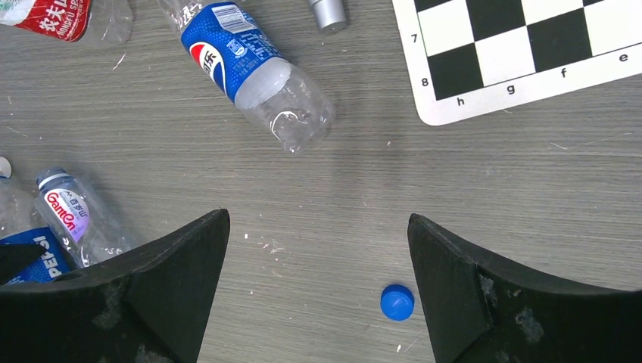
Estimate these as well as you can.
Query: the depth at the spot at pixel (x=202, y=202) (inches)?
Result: Around 13.9 in.
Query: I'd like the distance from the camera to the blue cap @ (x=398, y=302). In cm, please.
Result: 29.2 cm from the camera.
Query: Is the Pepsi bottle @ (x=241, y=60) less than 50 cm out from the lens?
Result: Yes.
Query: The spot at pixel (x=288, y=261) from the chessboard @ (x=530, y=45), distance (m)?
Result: Around 0.281 m, point to point.
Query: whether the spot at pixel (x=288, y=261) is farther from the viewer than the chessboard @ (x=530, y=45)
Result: Yes.
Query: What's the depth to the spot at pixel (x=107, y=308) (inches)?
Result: It's roughly 2.7 in from the lens.
